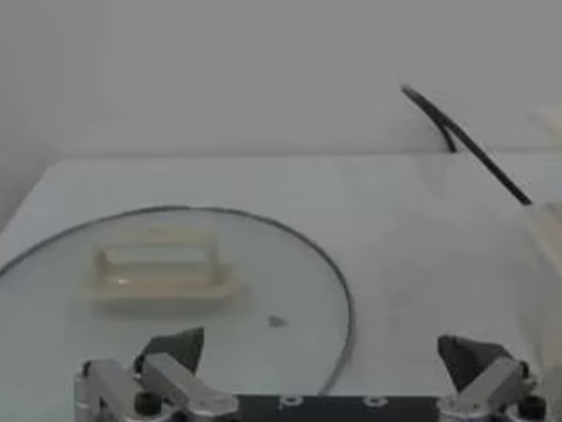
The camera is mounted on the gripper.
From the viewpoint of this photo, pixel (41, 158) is 656 mm away.
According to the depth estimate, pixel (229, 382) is 378 mm from the camera.
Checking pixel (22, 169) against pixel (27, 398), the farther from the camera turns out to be pixel (22, 169).
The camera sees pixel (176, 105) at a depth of 630 mm.
